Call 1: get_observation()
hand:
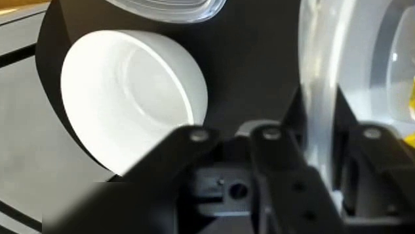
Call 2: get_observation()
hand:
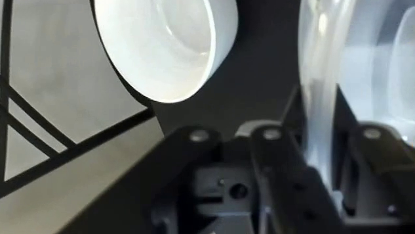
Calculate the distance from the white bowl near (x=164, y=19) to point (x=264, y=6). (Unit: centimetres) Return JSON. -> {"value_cm": 12.5}
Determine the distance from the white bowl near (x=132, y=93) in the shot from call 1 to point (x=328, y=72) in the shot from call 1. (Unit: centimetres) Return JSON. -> {"value_cm": 41.5}
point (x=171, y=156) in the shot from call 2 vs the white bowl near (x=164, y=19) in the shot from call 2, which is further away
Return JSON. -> {"value": "white bowl near (x=164, y=19) in the shot from call 2"}
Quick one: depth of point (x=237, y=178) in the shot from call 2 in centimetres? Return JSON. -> {"value_cm": 11.8}
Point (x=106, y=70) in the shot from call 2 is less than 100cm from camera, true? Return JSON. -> {"value": false}
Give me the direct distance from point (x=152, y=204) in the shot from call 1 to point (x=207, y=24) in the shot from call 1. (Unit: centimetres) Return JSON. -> {"value_cm": 38.3}
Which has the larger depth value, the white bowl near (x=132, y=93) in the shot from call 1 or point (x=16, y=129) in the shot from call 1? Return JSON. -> {"value": "point (x=16, y=129) in the shot from call 1"}
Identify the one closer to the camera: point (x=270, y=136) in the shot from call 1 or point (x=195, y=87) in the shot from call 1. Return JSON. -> {"value": "point (x=270, y=136) in the shot from call 1"}
